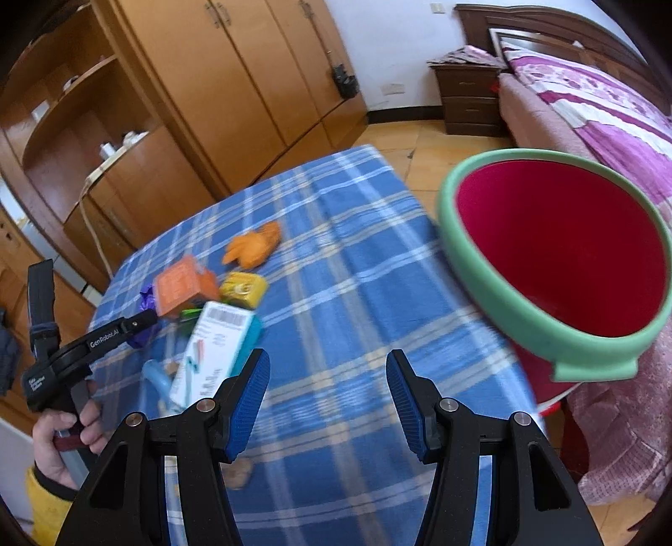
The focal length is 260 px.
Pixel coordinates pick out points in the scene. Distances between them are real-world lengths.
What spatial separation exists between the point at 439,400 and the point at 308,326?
0.423ft

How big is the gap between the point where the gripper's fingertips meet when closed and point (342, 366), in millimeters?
39

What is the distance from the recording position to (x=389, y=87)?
154.9cm

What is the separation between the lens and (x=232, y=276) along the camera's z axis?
0.24 m

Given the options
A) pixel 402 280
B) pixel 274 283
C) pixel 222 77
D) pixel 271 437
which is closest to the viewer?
pixel 271 437

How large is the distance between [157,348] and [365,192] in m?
0.29

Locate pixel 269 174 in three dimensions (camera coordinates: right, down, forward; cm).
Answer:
(-26.0, -48.2, 100.9)

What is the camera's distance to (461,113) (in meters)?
1.23

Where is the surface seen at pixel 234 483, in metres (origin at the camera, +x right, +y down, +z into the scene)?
(-0.061, 0.125, 0.123)

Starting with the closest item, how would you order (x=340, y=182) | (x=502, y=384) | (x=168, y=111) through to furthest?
(x=502, y=384), (x=340, y=182), (x=168, y=111)

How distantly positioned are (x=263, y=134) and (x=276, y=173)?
18.6 centimetres

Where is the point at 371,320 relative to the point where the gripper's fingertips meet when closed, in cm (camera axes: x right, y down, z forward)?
(2.8, -1.4, 4.8)

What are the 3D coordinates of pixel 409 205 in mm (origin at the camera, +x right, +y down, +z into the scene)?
(78, -81, 239)

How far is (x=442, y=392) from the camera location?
132mm

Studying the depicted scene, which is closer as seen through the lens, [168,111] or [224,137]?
[168,111]

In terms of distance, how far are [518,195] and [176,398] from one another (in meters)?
0.40

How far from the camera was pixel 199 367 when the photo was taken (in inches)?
6.48

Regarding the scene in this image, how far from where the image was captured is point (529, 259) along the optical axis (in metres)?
0.29

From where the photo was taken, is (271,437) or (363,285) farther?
(363,285)

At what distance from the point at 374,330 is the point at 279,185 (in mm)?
283

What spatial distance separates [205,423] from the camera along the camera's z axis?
0.07 m

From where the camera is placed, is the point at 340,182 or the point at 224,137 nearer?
the point at 340,182

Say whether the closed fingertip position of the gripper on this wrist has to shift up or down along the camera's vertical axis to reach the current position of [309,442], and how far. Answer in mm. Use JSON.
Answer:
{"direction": "down", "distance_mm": 59}

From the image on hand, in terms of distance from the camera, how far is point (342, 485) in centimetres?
11.7

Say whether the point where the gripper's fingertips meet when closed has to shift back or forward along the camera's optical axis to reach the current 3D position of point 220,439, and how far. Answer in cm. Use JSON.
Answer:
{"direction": "back", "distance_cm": 6.6}

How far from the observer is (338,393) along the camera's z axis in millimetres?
153

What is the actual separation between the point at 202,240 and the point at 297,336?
0.811 ft
